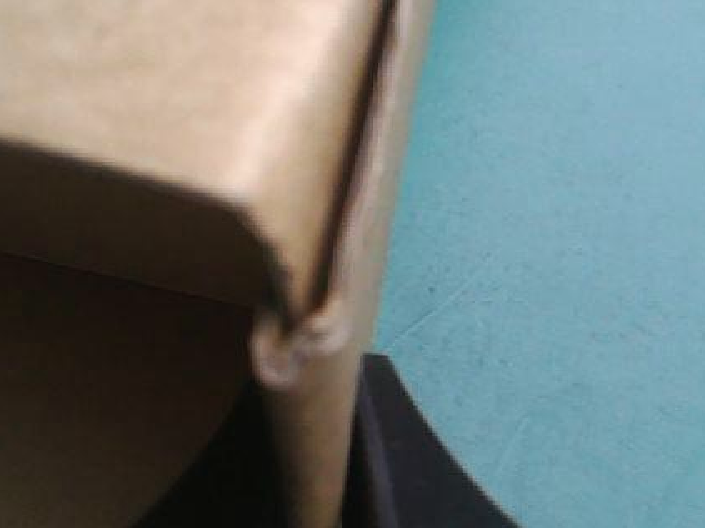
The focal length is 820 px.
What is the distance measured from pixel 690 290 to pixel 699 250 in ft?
0.058

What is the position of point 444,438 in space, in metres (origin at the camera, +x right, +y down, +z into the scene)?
(0.026, 0.051, 0.247)

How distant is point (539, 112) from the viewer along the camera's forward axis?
1.047 feet

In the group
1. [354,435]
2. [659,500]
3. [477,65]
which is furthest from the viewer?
[477,65]

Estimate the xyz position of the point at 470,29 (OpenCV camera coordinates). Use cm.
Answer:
(4.9, -9.8, 34.0)

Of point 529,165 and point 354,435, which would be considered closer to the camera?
point 354,435

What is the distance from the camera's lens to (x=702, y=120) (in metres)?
0.325

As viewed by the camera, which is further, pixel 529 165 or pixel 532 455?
pixel 529 165

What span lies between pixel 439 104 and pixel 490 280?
79 mm

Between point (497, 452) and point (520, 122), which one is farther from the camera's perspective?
point (520, 122)

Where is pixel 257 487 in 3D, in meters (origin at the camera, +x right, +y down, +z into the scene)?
(-0.010, 0.022, 0.085)

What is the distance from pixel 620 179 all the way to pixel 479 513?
24.5cm

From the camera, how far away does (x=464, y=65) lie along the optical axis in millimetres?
329

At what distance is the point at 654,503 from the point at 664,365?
0.044m

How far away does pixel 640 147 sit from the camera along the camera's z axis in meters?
0.315

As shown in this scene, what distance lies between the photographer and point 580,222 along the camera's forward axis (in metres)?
0.293

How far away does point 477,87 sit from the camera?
0.324 m

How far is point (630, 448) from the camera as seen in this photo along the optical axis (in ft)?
0.825

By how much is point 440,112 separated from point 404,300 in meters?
0.085

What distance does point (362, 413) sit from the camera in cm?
10.1

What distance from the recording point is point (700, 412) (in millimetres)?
260

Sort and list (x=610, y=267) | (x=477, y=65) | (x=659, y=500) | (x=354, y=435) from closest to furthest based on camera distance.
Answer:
1. (x=354, y=435)
2. (x=659, y=500)
3. (x=610, y=267)
4. (x=477, y=65)

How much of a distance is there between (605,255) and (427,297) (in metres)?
0.065
